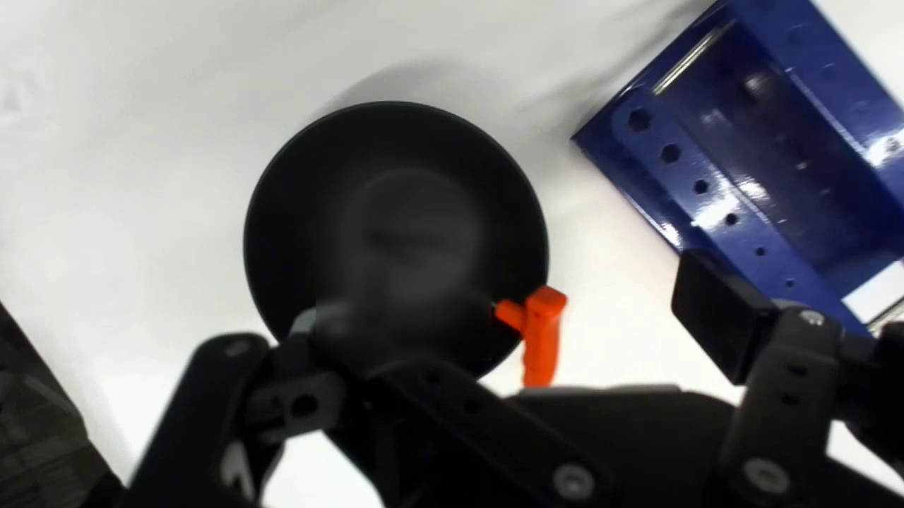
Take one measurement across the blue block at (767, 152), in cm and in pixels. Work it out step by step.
Real size ≈ 19.3 cm
Edge pixels: (668, 46), (879, 273)
Size in pixels = √((879 − 668)² + (273 − 46)²) = 310 px
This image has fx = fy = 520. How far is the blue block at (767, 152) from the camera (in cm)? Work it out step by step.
Distance from the camera = focal length × real size ÷ size in pixels = 520 × 19.3 ÷ 310 = 32.4 cm
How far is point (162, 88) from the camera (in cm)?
38.7
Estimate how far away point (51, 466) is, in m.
1.524
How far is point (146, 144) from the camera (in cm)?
39.7
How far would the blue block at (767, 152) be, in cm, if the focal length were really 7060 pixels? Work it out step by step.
Distance from the camera = focal length × real size ÷ size in pixels = 7060 × 19.3 ÷ 310 = 439.5 cm
